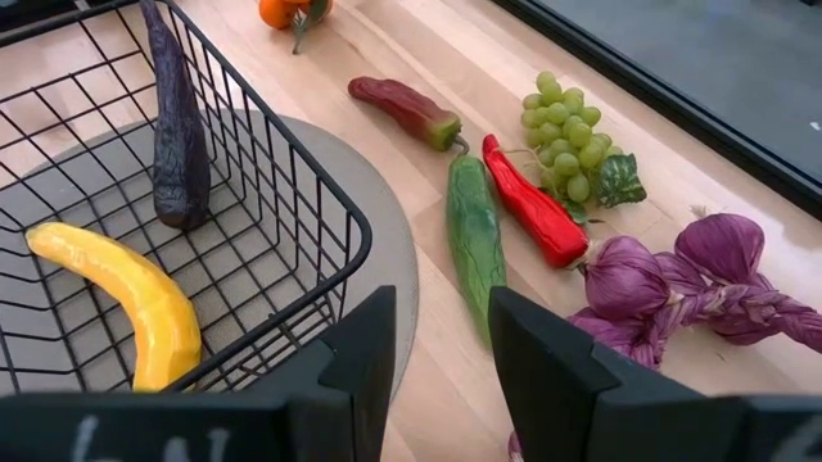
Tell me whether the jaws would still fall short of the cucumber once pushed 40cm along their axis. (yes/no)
No.
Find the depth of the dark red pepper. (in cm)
38.1
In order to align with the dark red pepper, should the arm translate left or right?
left
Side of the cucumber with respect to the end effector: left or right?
right
